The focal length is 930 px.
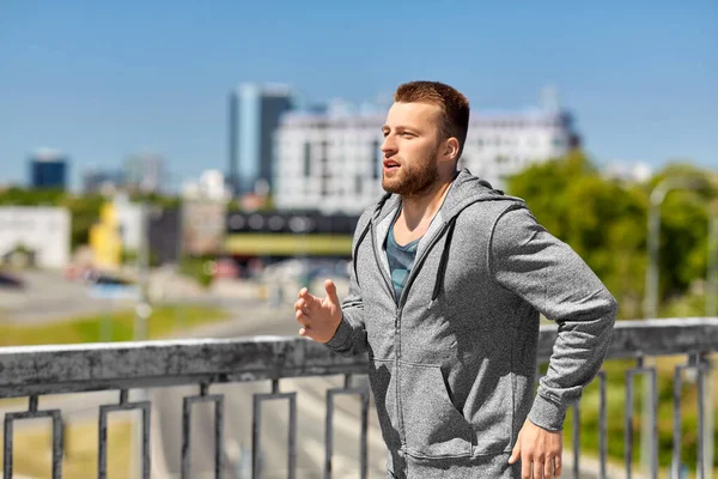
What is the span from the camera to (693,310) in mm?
38031

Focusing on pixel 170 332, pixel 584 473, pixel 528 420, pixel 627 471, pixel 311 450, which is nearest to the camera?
pixel 528 420

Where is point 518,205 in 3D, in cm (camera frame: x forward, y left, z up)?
(271, -47, 10)

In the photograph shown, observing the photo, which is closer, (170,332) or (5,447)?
(5,447)

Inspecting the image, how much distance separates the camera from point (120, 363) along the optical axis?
3404mm

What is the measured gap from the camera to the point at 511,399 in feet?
8.96

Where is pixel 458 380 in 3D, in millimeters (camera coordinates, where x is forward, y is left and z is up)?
(2742, -294, -414)

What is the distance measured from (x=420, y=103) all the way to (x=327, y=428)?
1616 mm

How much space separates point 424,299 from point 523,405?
0.43m

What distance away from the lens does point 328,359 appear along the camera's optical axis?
385 centimetres

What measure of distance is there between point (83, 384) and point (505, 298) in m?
1.60

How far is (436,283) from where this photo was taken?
107 inches

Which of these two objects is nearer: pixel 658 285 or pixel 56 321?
pixel 658 285

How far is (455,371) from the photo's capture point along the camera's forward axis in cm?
274

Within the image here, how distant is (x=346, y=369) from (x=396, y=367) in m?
1.12

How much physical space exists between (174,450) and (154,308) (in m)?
43.9

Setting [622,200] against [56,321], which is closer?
[622,200]

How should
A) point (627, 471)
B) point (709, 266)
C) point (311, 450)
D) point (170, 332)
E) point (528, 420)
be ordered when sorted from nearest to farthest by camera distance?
1. point (528, 420)
2. point (627, 471)
3. point (311, 450)
4. point (709, 266)
5. point (170, 332)

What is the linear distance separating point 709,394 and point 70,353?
19.1 m

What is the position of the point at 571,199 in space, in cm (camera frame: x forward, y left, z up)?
(4225, -964, 182)

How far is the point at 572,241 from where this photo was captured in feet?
140

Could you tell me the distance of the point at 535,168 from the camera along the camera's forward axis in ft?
169

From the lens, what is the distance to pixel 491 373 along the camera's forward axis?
2.74 m
